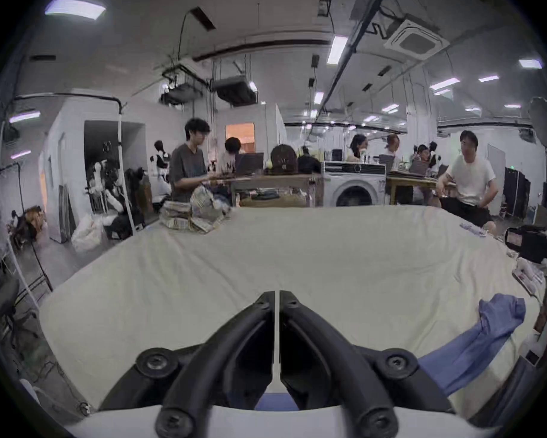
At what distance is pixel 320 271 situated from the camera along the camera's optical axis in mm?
412

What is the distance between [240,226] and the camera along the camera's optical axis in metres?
0.744

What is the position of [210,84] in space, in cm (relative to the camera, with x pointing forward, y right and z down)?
(414.8, -204.1, -434.3)

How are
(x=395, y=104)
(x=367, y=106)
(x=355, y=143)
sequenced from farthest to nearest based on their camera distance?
(x=367, y=106) > (x=395, y=104) > (x=355, y=143)

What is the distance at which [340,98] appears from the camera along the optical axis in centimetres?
595.9

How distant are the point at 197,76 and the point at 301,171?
459.7 centimetres

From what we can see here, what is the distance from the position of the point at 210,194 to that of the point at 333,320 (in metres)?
0.746

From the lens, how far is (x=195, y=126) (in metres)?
1.319

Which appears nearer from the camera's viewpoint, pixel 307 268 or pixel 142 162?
pixel 307 268

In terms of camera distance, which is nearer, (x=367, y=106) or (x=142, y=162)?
(x=142, y=162)

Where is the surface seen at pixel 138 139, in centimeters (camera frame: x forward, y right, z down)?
(333.4, -365.8, -213.5)

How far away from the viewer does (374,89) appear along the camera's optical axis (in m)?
5.237

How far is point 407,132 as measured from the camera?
4.540 metres

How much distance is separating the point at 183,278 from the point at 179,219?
0.452 meters

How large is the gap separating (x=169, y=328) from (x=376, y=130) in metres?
8.939

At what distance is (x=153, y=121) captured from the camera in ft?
11.410

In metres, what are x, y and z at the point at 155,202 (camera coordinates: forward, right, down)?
(3.016, -2.477, -0.332)

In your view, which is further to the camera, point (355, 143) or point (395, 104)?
point (395, 104)

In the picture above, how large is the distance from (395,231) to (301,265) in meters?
0.468

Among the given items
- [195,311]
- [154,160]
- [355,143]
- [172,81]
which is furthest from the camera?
[172,81]

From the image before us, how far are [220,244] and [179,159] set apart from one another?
1178mm

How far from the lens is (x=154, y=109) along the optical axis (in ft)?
11.201

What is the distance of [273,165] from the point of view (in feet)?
4.389
